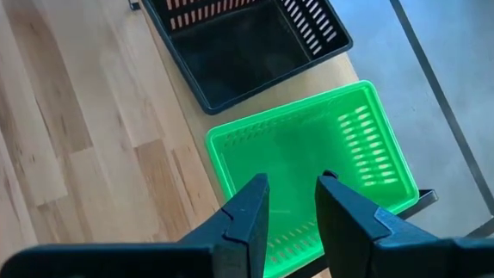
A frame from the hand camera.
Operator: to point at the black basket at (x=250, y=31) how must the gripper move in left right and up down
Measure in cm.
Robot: 2.9 centimeters to the left, 5.7 centimeters up
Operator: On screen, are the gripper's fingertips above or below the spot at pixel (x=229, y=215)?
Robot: above
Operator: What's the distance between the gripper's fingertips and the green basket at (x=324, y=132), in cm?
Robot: 19.0 centimeters
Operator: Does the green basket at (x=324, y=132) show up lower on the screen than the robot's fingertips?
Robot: no
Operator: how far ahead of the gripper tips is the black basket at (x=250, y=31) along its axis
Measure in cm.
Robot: 22.0 centimeters
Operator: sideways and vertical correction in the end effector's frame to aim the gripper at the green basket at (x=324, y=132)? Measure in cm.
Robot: 5.0 centimeters to the right, 4.3 centimeters down
